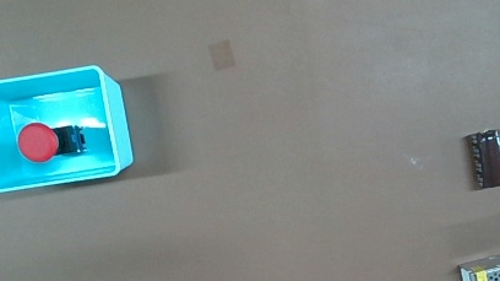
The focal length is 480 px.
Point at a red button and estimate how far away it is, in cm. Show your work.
Pixel: (38, 142)
Edge pixels: (17, 142), (58, 142)
Span in pixels = 58 - 17 = 41 px
Actual span ≈ 3.9 cm
Depth = focal length * actual span / span in pixels = 480 * 3.9 / 41 = 45.7 cm
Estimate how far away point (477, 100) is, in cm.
53.2
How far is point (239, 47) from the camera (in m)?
0.524
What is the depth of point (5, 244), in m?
0.552
